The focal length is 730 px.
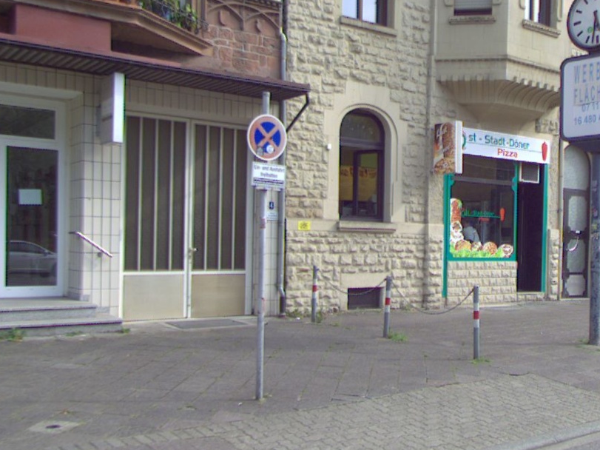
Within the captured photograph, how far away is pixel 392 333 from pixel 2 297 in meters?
5.45

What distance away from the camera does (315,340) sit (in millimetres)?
9744

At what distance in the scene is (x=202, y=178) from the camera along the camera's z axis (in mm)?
12013

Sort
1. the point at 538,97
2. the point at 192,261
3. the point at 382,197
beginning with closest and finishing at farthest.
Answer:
the point at 192,261, the point at 382,197, the point at 538,97

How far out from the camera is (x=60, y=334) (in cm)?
954

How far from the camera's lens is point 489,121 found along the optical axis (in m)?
15.0

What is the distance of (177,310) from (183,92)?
3263 millimetres

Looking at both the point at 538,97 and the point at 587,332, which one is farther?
the point at 538,97

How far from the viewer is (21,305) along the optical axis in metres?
9.66

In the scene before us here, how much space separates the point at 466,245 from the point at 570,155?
4.26 m

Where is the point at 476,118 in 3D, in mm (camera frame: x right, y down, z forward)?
(3611, -2084, 14809)

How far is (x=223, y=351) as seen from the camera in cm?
876

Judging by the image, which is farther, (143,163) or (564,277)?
(564,277)

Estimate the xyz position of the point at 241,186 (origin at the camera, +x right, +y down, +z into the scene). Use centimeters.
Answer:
(-95, -61, 1229)

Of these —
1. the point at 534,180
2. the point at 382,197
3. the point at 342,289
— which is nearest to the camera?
the point at 342,289

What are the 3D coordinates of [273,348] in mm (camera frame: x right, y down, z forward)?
(-319, 1467, 9087)

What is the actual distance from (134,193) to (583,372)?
6.88 metres

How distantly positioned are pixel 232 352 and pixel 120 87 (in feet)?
13.5

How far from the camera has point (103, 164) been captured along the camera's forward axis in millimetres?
10812

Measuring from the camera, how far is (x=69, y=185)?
36.8 ft

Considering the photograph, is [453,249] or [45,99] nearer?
[45,99]

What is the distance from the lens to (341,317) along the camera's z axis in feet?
40.0

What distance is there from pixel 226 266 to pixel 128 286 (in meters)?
1.67
